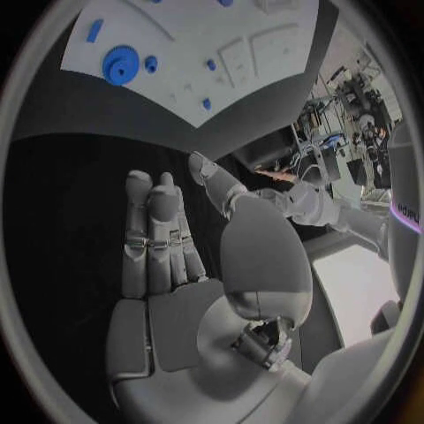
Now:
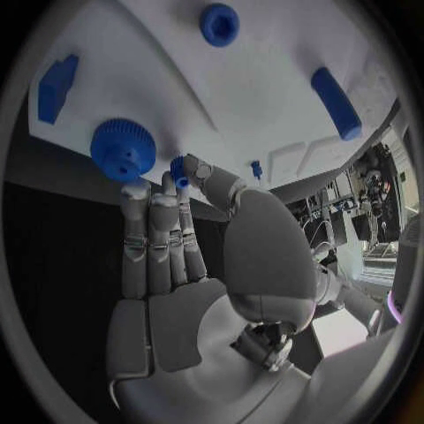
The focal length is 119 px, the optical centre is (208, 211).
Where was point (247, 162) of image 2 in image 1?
[204, 64]
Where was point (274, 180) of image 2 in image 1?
[235, 82]
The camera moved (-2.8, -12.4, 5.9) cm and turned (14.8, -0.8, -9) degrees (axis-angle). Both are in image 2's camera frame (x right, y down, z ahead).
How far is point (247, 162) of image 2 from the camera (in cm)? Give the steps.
Match in image 1: (204, 64)
Lens distortion: too large to triangulate
Depth by eye ≈ 15.8 cm
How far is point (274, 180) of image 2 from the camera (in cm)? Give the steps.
Match in image 1: (235, 82)
Lens distortion: too large to triangulate
Depth by eye ≈ 21.3 cm
